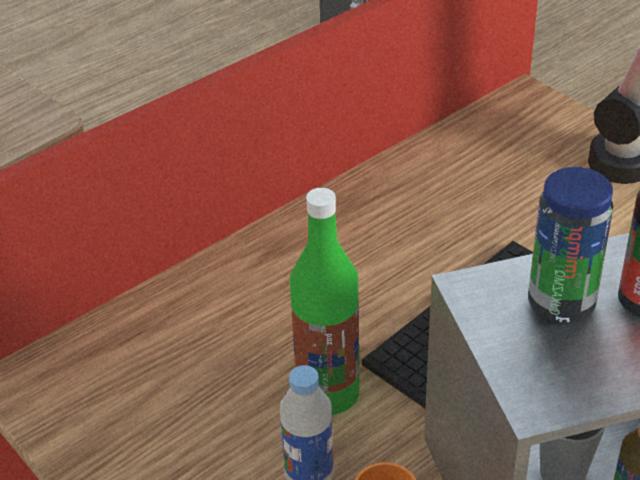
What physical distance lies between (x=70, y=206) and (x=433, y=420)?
505 mm

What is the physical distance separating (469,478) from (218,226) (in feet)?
1.86

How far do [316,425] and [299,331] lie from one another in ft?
0.41

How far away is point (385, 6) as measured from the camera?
1594 millimetres

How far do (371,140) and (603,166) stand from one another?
0.34m

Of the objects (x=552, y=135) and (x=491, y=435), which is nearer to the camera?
(x=491, y=435)

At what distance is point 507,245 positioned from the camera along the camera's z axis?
1.56m

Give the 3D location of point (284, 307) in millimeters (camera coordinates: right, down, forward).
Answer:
(-46, 88, 1506)

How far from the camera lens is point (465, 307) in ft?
3.71

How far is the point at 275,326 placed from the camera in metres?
1.48

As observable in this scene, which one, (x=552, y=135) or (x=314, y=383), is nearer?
(x=314, y=383)

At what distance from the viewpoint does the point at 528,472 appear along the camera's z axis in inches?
50.38

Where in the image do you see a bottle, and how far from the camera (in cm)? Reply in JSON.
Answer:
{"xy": [326, 306], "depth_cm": 124.9}

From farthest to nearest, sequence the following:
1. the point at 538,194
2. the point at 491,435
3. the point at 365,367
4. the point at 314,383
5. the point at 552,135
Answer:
the point at 552,135 → the point at 538,194 → the point at 365,367 → the point at 314,383 → the point at 491,435

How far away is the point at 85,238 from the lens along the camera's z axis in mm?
1442

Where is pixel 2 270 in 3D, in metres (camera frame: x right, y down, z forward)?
(-0.378, 0.036, 1.379)

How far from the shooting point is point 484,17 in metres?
1.75

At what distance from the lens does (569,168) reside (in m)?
1.06
